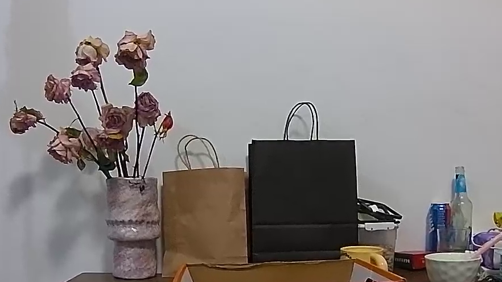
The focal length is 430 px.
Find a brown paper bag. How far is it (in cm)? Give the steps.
Location: (205, 225)
Edges: (162, 206), (245, 204)
Size in pixels = √((245 - 162)² + (206 - 204)²) = 83 px
Actual size ≈ 21.0 cm
Depth = focal length · actual size / size in pixels = 430 · 21.0 / 83 = 108.8 cm
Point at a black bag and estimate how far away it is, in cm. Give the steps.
Location: (303, 208)
Edges: (248, 183), (356, 179)
Size in pixels = √((356 - 248)² + (183 - 179)²) = 108 px
Actual size ≈ 25.8 cm
Depth = focal length · actual size / size in pixels = 430 · 25.8 / 108 = 102.7 cm
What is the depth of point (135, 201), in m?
0.97
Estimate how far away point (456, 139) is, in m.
1.09
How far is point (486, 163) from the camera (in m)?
1.08
